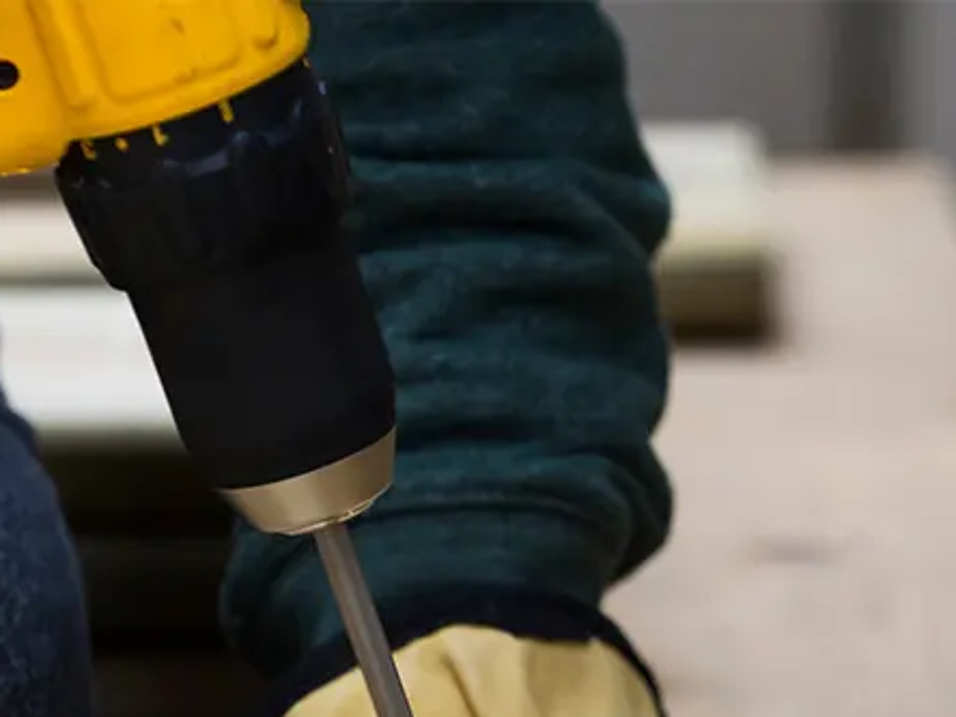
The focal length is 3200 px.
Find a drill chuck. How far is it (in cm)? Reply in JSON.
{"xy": [250, 298], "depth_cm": 71.7}
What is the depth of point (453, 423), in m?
0.90
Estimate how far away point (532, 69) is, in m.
0.92
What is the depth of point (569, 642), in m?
0.86
